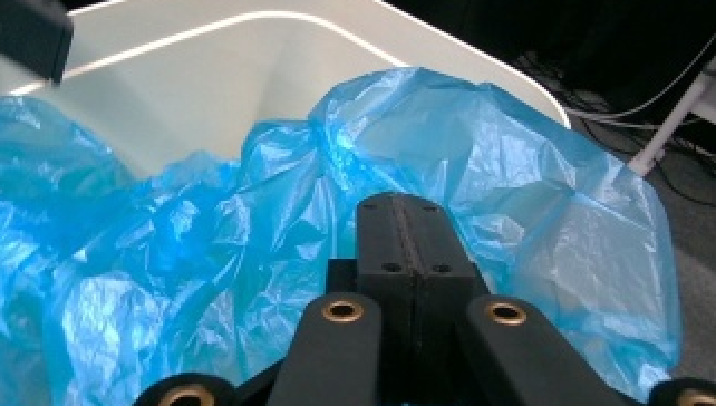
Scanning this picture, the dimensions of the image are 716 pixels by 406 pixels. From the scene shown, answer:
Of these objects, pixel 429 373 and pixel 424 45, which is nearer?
pixel 429 373

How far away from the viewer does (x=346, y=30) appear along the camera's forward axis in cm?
24.1

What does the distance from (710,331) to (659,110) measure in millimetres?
837

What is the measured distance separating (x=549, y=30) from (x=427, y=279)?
84.63 inches

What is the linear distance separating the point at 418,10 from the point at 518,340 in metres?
1.59

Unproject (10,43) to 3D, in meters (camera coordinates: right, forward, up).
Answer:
(-0.110, 0.151, 0.050)

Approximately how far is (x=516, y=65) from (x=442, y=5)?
66.8cm

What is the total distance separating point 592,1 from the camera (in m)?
1.81

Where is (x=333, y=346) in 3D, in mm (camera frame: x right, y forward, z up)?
(-3, 63, -19)

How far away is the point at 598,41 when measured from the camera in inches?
71.29

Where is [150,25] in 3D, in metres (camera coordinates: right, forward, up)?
(-0.090, 0.208, 0.077)

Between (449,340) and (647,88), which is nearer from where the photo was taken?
(449,340)

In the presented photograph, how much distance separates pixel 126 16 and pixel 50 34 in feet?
0.18

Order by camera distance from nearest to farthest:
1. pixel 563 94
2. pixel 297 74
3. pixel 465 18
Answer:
pixel 297 74 → pixel 465 18 → pixel 563 94

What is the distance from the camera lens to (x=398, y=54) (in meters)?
0.23

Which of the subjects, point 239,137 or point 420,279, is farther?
point 239,137

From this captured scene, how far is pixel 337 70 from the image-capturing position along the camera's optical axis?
25.3cm

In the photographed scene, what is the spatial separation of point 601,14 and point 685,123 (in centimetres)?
50.8

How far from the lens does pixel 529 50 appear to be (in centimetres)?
204.7

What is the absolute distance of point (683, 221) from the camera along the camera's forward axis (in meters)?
1.52

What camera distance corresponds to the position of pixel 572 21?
1887 millimetres

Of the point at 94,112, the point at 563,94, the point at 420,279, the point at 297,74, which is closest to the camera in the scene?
the point at 420,279

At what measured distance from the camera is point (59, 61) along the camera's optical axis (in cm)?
15.5
